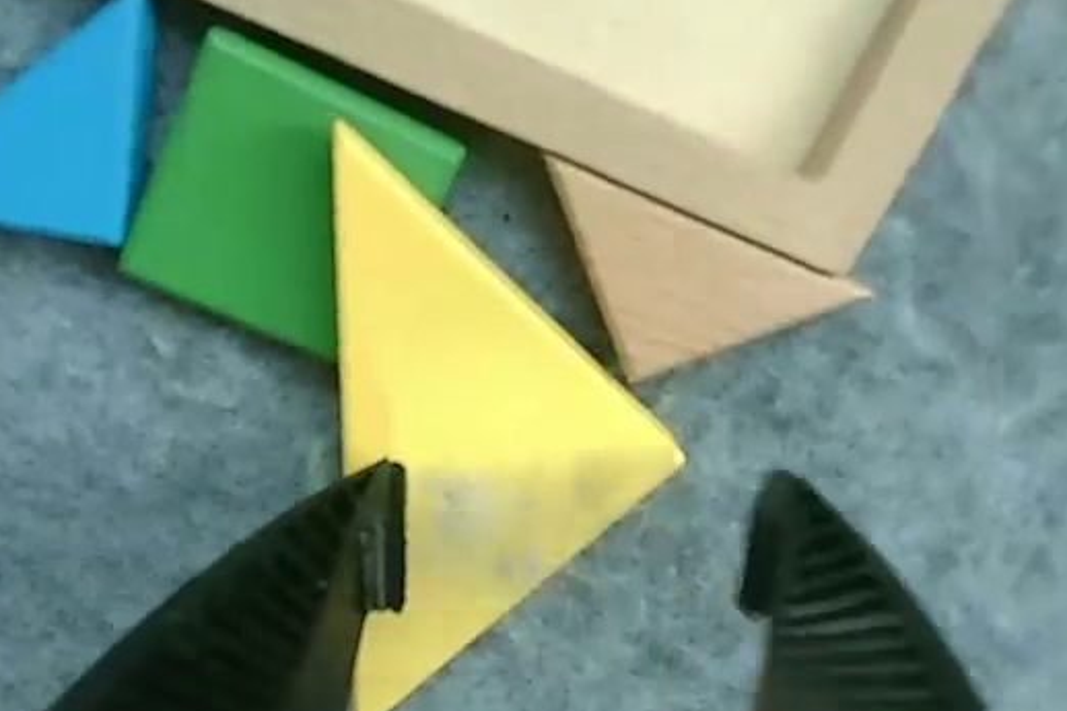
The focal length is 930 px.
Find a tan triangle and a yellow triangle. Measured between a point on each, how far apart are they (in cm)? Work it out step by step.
Tan triangle: pixel (680, 283), depth ≈ 12.3 cm
Yellow triangle: pixel (464, 417), depth ≈ 12.2 cm
Difference in the image plane ≈ 3.4 cm
Depth difference = 12.3 - 12.2 = 0.1 cm
Distance = √(difference in the image plane² + depth difference²) = √(3.4² + 0.1²) = 3.4 cm
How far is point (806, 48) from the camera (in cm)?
11.9
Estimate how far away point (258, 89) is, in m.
0.116
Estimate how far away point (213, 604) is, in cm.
9.3
